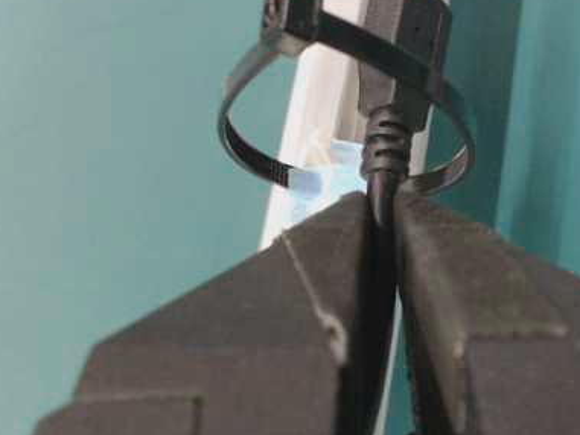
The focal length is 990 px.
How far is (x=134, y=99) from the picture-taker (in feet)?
0.769

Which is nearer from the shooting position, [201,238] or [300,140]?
[300,140]

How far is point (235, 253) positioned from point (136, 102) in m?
0.044

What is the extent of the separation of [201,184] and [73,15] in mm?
54

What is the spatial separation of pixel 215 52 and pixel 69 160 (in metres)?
0.043

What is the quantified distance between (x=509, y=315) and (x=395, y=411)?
129mm

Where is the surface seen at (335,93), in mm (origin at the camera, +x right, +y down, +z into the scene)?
(9, -25, 201)

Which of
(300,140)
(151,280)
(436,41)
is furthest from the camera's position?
(151,280)

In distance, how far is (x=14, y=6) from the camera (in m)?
0.241

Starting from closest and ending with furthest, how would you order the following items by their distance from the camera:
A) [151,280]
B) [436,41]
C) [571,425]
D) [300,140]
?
1. [571,425]
2. [436,41]
3. [300,140]
4. [151,280]

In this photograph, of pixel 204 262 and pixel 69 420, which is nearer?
pixel 69 420

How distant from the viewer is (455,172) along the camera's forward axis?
18.2 cm

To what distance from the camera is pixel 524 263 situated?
0.104m

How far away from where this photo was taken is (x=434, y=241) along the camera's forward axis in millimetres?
117

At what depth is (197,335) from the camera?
82mm

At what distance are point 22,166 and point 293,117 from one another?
0.218 ft

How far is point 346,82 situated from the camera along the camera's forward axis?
203mm

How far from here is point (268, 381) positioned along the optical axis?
0.244 ft

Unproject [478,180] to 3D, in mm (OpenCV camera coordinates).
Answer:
(45, -9, 232)

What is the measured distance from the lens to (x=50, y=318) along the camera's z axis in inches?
8.48

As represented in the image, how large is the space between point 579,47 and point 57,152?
0.130 m

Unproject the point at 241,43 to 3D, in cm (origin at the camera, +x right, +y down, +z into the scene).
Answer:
(-1.2, -4.2, 24.1)

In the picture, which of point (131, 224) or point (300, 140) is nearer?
point (300, 140)
